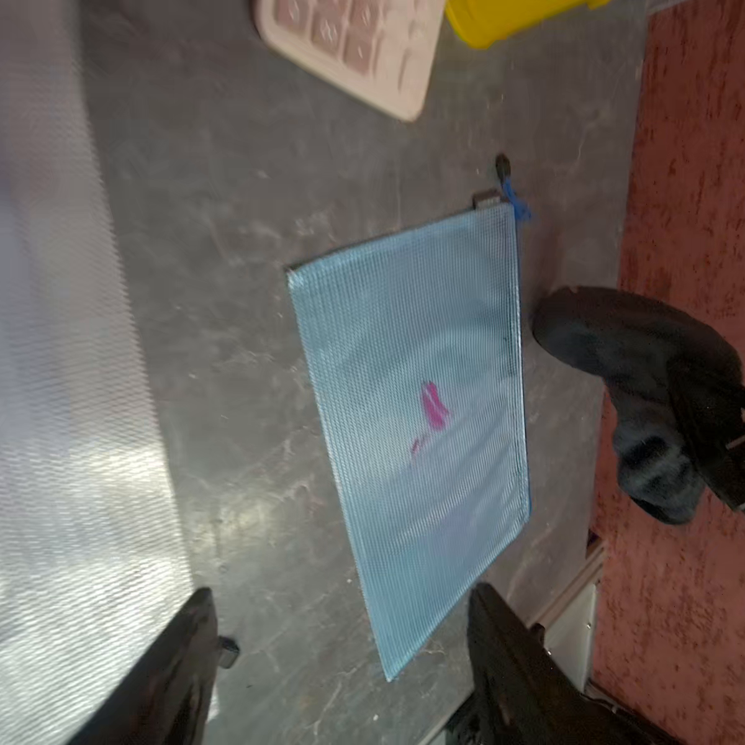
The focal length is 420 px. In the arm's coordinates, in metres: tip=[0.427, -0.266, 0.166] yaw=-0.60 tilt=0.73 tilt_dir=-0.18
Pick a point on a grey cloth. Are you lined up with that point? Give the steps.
Grey cloth: at (618, 334)
Where the gripper would land, going straight down: (153, 430)
Offset right in the image ≈ 0.343 m
Offset up in the image ≈ 0.026 m
Image right, in the arm's axes = (cos(yaw), sin(yaw)) = (cos(-0.60), sin(-0.60)) = (0.825, -0.565)
Image up, in the arm's axes = (-sin(yaw), cos(yaw)) = (0.565, 0.825)
Move = offset right × image right + offset up × image up = 0.343 × (0.825, -0.565) + 0.026 × (0.565, 0.825) = (0.298, -0.172) m
Target = tip + move = (0.427, -0.266) + (0.298, -0.172) = (0.725, -0.438) m
Distance to move = √(0.298² + (-0.172)²) = 0.344 m
Lined up (within 0.02 m)? 0.344 ≥ 0.02, so no
